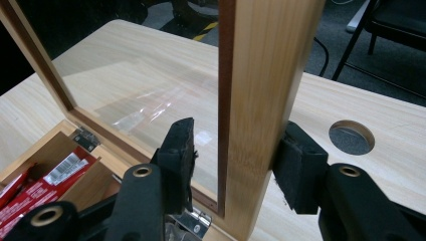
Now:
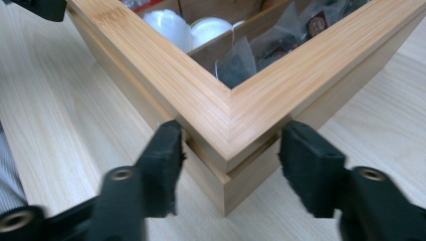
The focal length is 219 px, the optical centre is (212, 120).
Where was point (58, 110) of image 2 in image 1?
out of view
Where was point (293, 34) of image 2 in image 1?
out of view
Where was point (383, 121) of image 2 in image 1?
out of view
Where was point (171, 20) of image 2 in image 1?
out of view
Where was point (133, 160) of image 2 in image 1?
out of view
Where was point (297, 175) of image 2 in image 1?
on the gripper
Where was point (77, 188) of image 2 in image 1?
out of view
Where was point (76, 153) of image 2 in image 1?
out of view
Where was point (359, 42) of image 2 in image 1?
out of view
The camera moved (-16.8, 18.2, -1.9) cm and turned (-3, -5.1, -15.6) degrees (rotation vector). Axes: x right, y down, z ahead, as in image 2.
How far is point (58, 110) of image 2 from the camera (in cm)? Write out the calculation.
In image 1: out of view, so can't triangulate
Depth by eye ≈ 21.9 cm
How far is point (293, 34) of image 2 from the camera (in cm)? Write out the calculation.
In image 1: out of view, so can't triangulate
Depth by eye ≈ 17.5 cm
